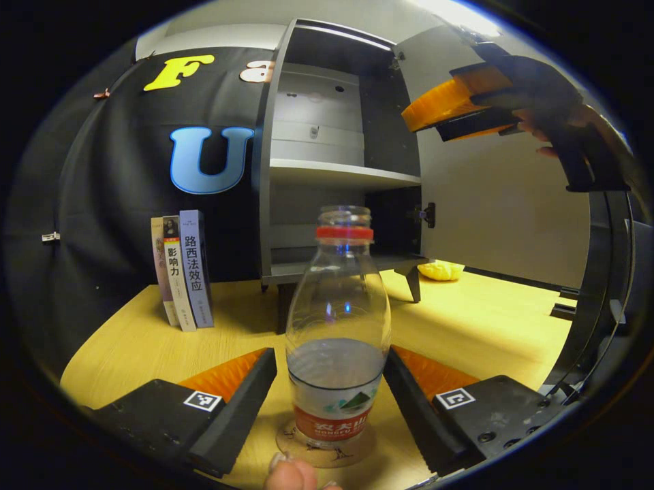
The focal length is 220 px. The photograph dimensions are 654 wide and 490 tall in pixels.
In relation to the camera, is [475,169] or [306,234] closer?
[475,169]

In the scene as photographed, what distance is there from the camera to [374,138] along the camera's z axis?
0.639 meters

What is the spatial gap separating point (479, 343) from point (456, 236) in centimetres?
25.9

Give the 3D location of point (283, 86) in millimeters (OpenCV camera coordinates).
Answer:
(-154, -642, 565)

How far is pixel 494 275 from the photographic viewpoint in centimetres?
85.4

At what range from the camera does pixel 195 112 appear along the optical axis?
22.52 inches

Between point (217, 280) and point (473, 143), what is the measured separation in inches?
34.61

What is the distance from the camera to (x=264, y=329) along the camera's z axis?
0.410m

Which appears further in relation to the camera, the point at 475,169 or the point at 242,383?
the point at 475,169

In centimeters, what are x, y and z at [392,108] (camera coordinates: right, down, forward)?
(19.9, -47.5, 52.3)

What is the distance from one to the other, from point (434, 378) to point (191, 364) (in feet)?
1.170

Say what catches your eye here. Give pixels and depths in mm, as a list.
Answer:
- wooden table [477,327]: 375 mm
- grey cabinet [328,177]: 425 mm

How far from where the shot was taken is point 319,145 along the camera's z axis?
0.647m

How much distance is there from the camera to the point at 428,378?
91 millimetres

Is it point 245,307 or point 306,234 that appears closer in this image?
point 245,307

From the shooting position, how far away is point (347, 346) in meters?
0.113

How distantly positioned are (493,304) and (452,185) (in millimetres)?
407

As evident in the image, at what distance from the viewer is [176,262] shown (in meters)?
0.330
